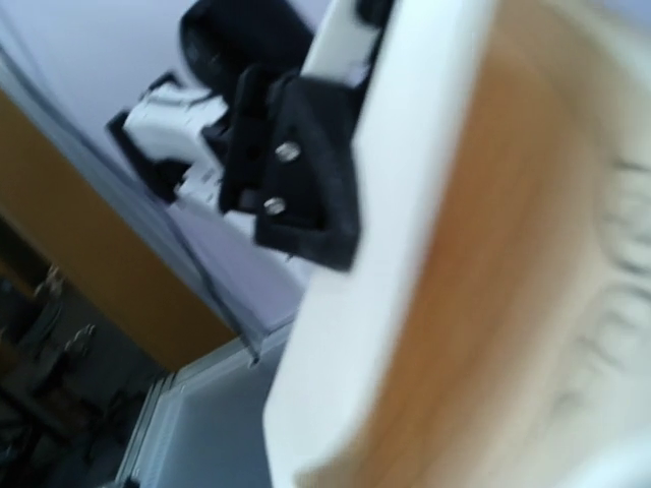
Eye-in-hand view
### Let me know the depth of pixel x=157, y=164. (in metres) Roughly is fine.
about 0.53 m

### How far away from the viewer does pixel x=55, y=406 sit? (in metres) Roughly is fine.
about 3.10 m

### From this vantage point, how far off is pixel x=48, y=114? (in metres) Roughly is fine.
about 0.65 m

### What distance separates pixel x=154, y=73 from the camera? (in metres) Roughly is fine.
about 0.63 m

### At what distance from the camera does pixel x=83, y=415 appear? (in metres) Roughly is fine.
about 3.16 m

